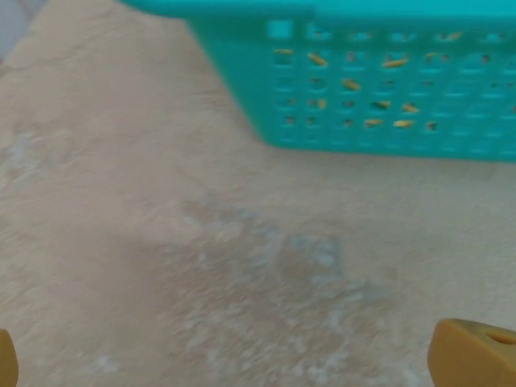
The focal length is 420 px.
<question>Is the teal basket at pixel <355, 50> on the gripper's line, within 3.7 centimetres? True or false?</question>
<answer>False.</answer>
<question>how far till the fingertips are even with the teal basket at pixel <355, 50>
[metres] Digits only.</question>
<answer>0.05</answer>
